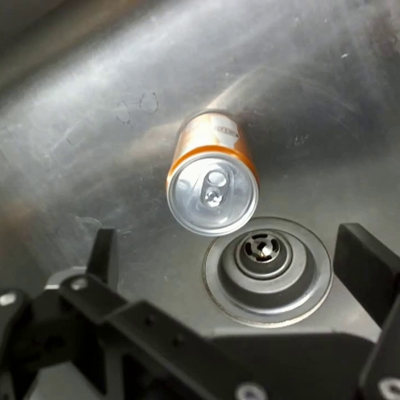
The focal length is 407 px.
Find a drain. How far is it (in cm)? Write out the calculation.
Position in the image: (262, 310)
Edges: (216, 301), (323, 245)
Apparent size = sqrt((323 - 216)^2 + (301 - 245)^2) = 121 px
Actual size ≈ 10.4 cm
Distance from the camera = focal length * actual size / apparent size = 407 * 10.4 / 121 = 35.0 cm
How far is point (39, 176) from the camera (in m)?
0.35
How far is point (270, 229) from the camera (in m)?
0.34
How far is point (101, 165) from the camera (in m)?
0.34
